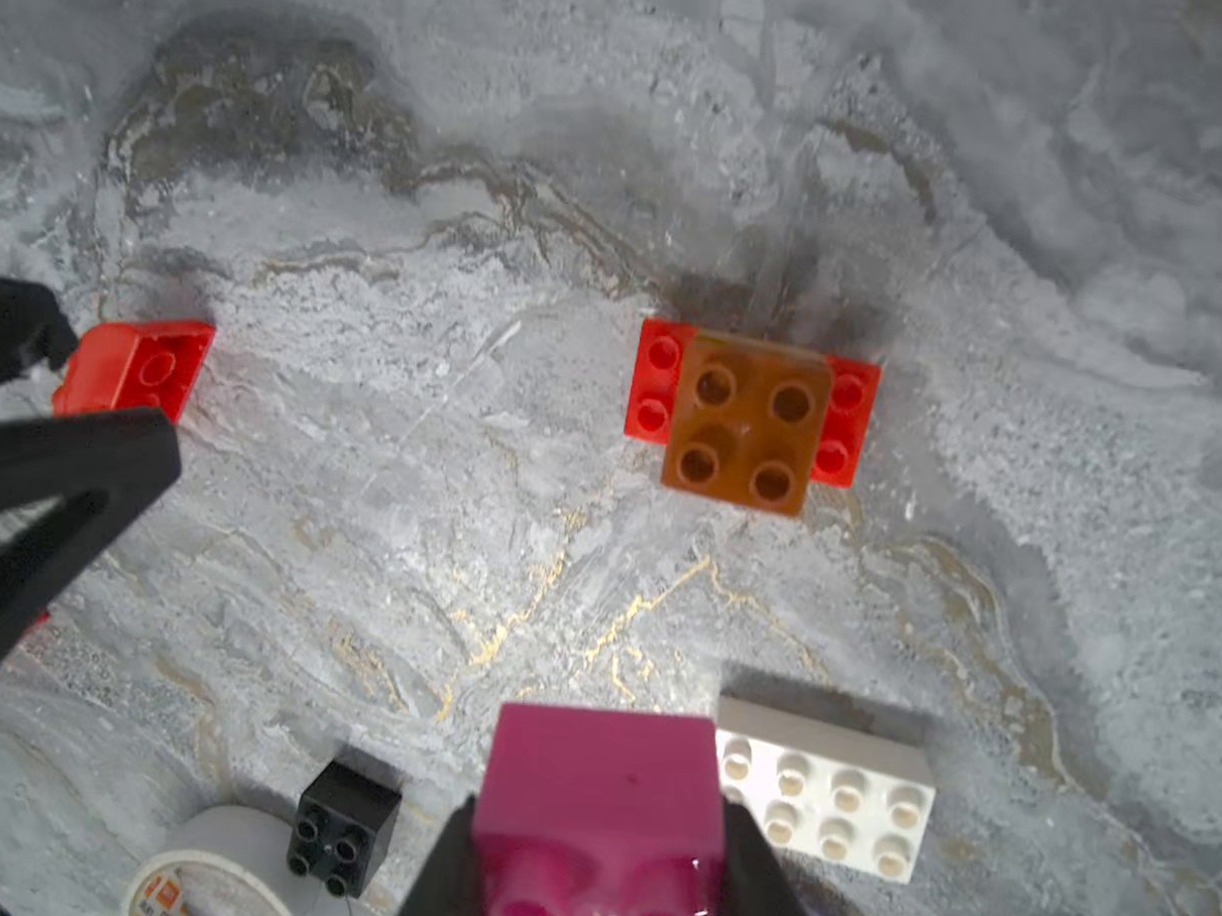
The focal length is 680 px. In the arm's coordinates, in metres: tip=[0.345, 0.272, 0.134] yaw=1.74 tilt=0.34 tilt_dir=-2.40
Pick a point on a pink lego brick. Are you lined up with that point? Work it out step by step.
Pink lego brick: pixel (600, 843)
Where the gripper would land: (610, 847)
Gap right in the picture ~ 0.000 m
Gap up in the picture ~ 0.008 m
Picture right, in the arm's axes = (cos(yaw), sin(yaw)) = (cos(1.74), sin(1.74)) = (-0.168, 0.986)
Picture up, in the arm's axes = (-sin(yaw), cos(yaw)) = (-0.986, -0.168)
Move = gap right * picture right + gap up * picture up = 0.000 * (-0.168, 0.986) + 0.008 * (-0.986, -0.168) = (-0.008, -0.001) m
Target = tip + move = (0.345, 0.272) + (-0.008, -0.001) = (0.337, 0.271) m
Distance to move = sqrt((-0.008)**2 + (-0.001)**2) = 0.008 m
Lined up (within 0.02 m)? 0.008 < 0.02, so yes
